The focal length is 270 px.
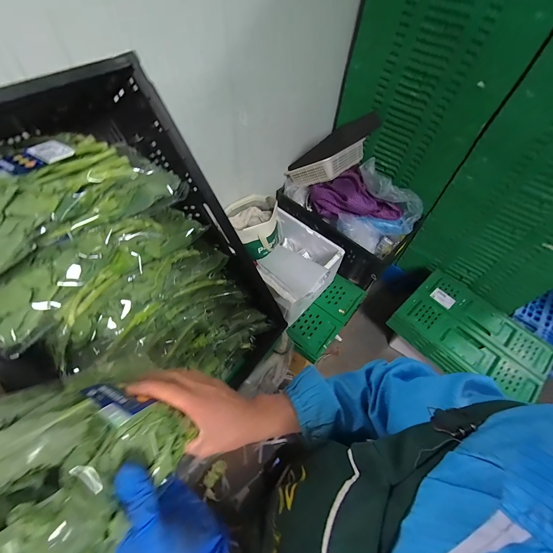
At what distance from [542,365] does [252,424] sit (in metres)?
1.268

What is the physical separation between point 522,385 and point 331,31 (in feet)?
5.012

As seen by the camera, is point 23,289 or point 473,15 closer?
point 23,289

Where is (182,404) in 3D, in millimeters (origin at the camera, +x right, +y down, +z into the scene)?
(-105, 143, 300)

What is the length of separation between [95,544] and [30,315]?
1.011 feet

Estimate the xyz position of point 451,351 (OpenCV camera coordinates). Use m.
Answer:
(0.713, 0.305, 1.093)

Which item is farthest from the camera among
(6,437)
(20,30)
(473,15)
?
(473,15)

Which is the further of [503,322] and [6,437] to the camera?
[503,322]

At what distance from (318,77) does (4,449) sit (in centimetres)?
143.1

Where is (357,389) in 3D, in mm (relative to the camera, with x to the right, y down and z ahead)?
(111, 155, 367)

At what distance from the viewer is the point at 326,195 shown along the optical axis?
43.75 inches

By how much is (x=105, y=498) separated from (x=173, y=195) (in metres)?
0.421

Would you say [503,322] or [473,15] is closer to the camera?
[473,15]

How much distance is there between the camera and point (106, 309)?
45.6 cm

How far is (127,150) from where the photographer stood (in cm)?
53.2

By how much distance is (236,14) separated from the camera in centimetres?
97.5

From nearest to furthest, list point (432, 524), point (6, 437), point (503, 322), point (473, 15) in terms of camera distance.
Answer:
point (432, 524) → point (6, 437) → point (473, 15) → point (503, 322)

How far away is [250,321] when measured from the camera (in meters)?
0.642

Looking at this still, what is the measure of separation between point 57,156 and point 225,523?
1.330 metres

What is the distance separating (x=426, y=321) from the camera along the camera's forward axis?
46.63 inches

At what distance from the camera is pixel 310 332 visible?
3.476 ft

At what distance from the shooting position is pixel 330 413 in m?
0.344

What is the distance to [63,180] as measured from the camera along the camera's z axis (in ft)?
1.288
